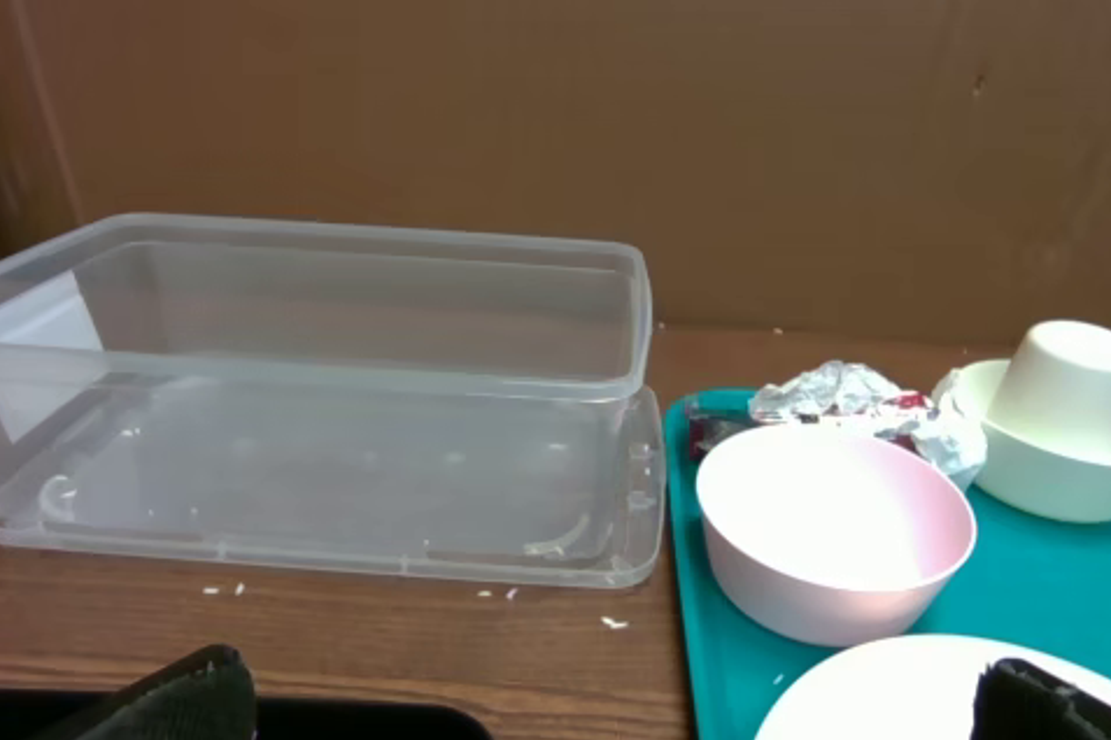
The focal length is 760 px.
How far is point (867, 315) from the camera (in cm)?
60.9
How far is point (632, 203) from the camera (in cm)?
56.4
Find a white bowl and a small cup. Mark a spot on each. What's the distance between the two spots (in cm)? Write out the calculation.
White bowl: at (839, 524), depth ≈ 37.4 cm
Small cup: at (1067, 392), depth ≈ 38.4 cm
Gap in the image plane ≈ 13.7 cm
Depth gap = 38.4 - 37.4 = 1.0 cm
Total distance = √(gap in the image plane² + depth gap²) = √(13.7² + 1.0²) = 13.7 cm
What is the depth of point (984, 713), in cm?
9.5
